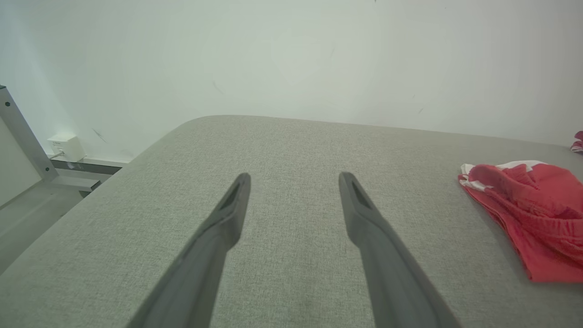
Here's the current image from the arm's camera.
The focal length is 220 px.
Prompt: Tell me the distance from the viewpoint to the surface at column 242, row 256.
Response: Close to 21.1 cm.

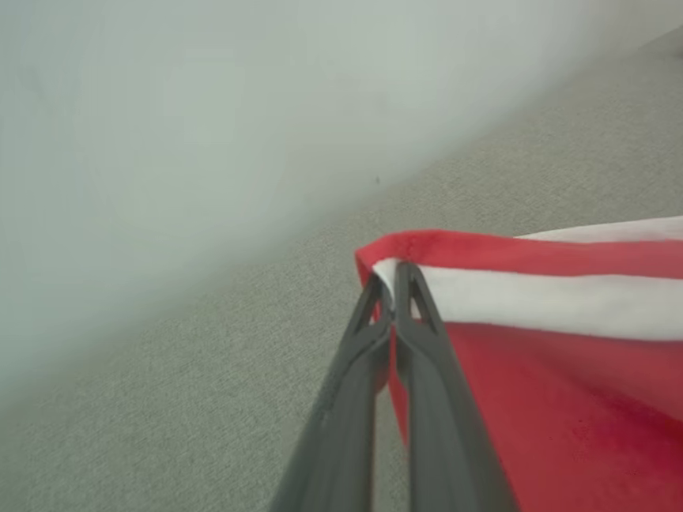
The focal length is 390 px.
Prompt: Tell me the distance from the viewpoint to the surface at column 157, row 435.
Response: Close to 22.2 cm.

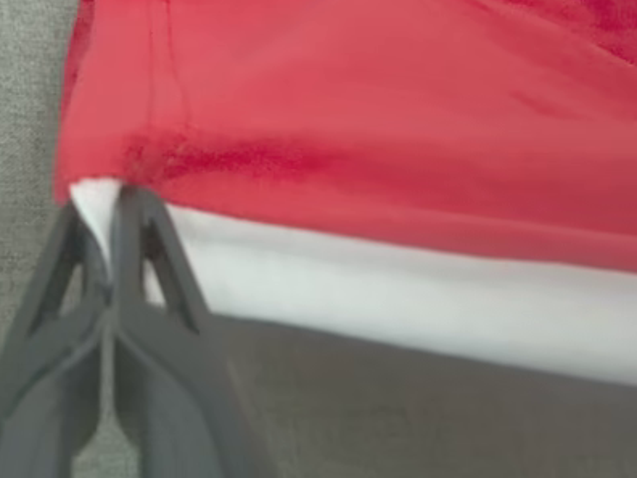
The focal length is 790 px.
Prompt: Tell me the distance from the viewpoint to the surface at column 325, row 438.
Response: Close to 18.9 cm.

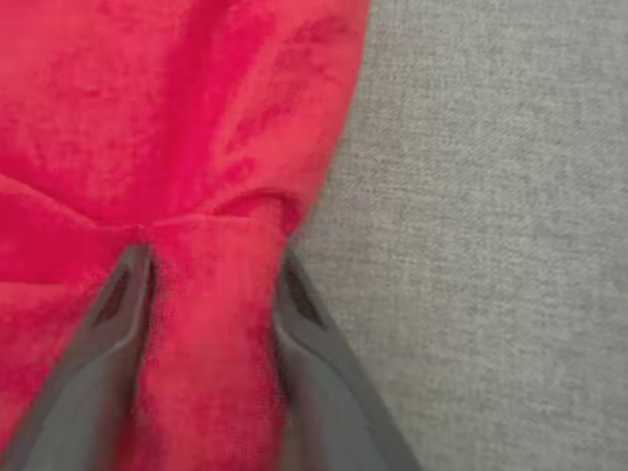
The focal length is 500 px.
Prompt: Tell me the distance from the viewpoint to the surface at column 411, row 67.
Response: Close to 13.0 cm.

